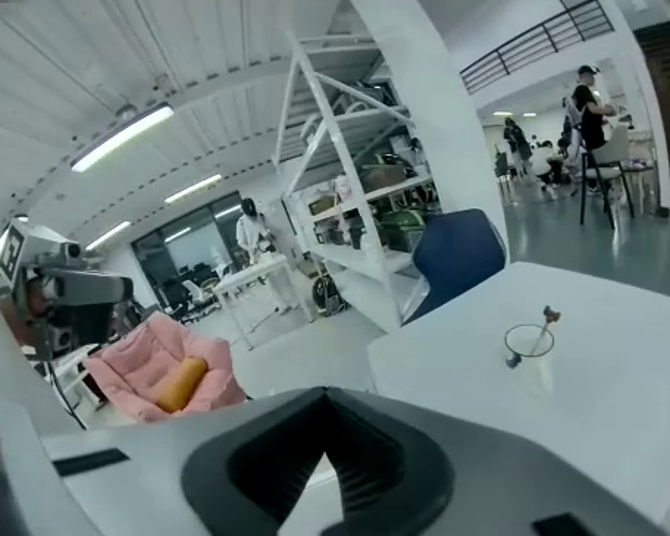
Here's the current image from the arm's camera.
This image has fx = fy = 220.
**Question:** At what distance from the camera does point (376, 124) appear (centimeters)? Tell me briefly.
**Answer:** Relative to the camera, point (376, 124) sits at a depth of 130.0 cm.

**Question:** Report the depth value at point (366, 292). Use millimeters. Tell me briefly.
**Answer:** The depth of point (366, 292) is 2167 mm.

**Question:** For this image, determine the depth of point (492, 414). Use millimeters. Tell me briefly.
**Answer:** Point (492, 414) sits 272 mm from the camera.

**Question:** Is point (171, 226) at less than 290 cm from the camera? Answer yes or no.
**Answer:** No

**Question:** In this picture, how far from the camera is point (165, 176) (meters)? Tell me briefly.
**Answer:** Point (165, 176) sits 3.541 m from the camera.

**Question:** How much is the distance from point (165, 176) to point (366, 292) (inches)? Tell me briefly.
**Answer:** As the crow flies, point (165, 176) to point (366, 292) is 171.3 in.

